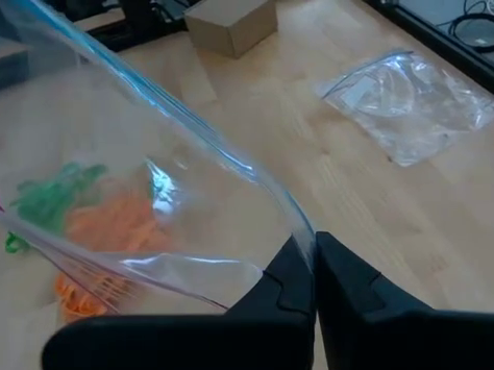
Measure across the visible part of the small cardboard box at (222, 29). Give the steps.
True size ≈ 13.7 cm
Opposite edges: (189, 29), (275, 29)
Size in pixels = 275 - 189 = 86 px
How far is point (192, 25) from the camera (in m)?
0.531
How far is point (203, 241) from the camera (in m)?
0.325
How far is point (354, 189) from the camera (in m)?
0.342
